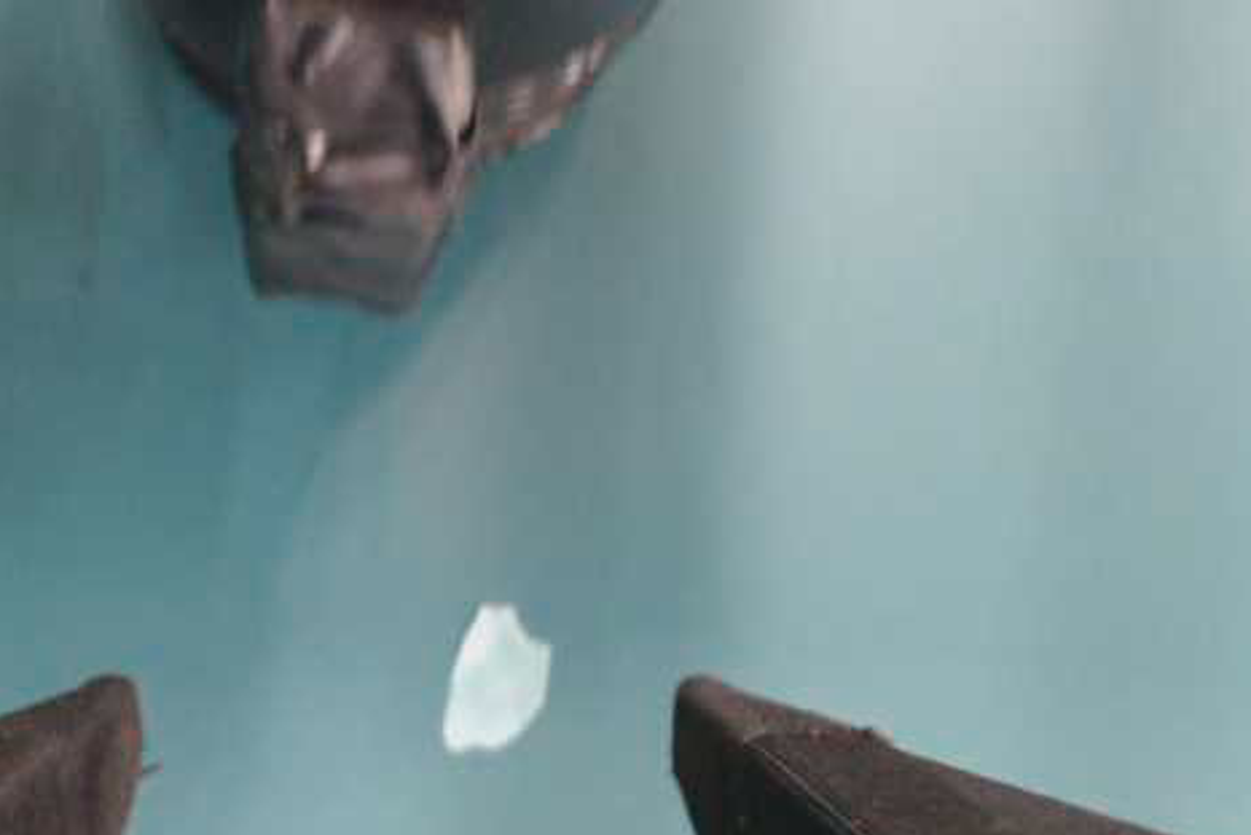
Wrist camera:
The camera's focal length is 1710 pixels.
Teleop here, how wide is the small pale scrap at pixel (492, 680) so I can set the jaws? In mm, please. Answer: 12 mm or so.
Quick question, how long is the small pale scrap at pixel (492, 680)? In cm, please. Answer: I make the small pale scrap at pixel (492, 680) about 1.8 cm.
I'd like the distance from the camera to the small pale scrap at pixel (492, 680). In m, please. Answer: 0.208 m.
